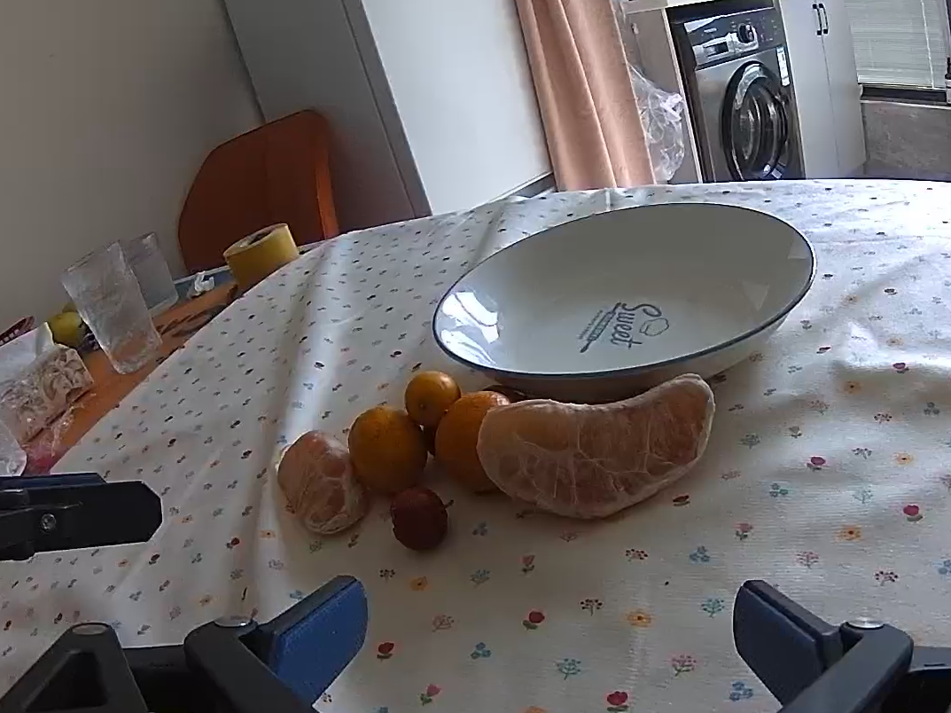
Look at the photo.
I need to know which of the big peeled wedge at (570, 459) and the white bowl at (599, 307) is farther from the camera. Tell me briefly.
The white bowl lies farther out.

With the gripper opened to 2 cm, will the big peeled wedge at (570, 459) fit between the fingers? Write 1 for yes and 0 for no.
0

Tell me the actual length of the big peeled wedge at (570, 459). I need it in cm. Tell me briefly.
It's about 8.6 cm long.

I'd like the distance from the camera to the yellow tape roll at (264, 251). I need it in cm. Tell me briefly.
64.5 cm, roughly.

